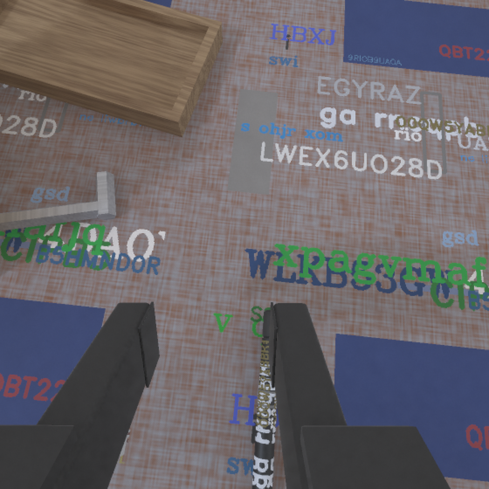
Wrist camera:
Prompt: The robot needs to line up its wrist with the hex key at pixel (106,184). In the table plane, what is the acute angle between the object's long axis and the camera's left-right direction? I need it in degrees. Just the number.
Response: 9

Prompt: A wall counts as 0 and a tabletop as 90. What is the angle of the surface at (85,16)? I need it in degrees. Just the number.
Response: 90

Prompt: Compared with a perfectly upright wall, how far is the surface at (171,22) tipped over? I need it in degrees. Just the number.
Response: 1

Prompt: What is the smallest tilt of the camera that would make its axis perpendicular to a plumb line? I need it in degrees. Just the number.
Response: 75

